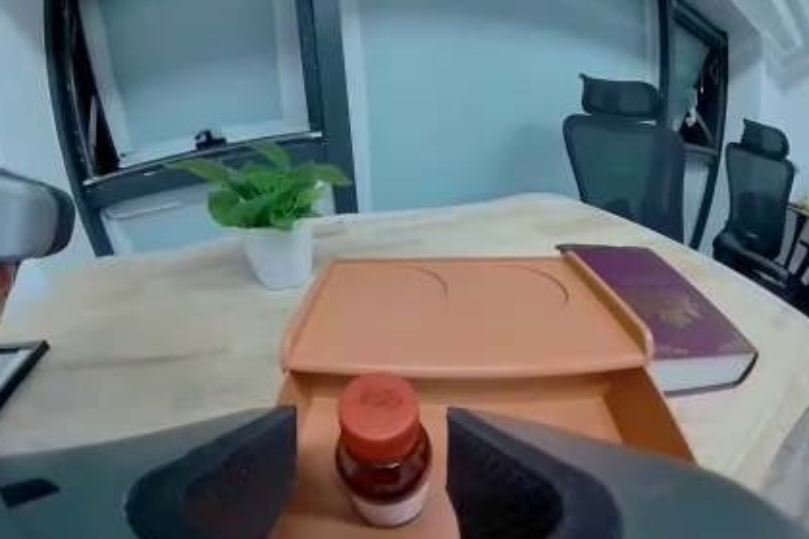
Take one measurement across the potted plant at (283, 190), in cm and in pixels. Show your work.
Physical span ~ 13.3 cm
Edges: (235, 226), (319, 164)
Span in the image = sqrt((319 - 235)**2 + (226 - 164)**2) = 104 px
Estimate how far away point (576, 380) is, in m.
0.176
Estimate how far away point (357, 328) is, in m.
0.202
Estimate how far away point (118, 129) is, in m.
0.857
